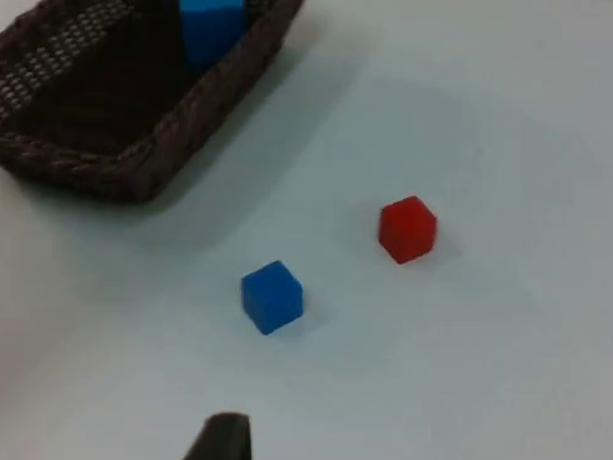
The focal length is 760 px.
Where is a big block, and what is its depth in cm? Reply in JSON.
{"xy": [212, 18], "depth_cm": 60.4}
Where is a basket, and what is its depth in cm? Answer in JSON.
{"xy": [36, 146], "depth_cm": 49.8}
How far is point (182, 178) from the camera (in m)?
0.569
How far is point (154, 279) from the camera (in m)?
0.504
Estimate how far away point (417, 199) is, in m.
0.505
